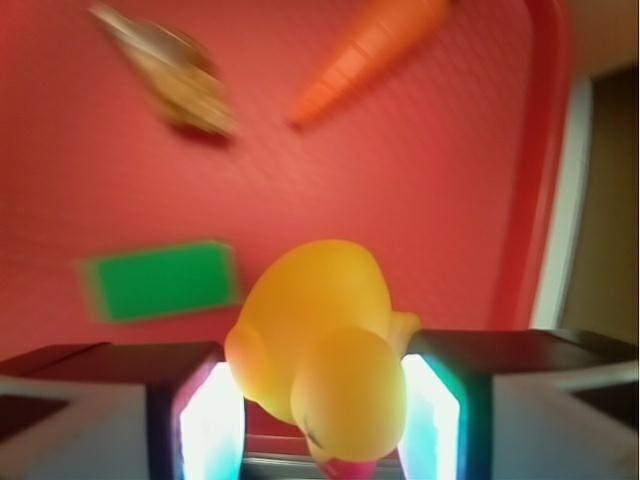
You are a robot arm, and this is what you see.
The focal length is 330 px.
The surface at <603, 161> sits 0.191 meters from the camera.
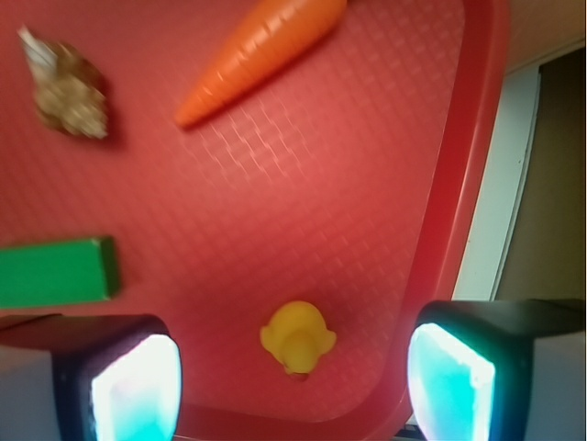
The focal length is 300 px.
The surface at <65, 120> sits 0.120 meters from the camera.
